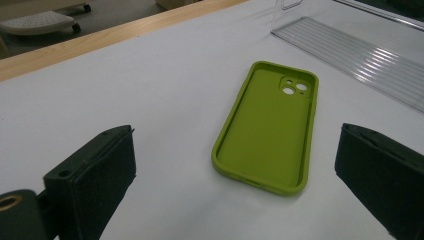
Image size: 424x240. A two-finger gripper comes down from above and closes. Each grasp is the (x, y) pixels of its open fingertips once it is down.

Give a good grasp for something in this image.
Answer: [[230, 100], [318, 133]]

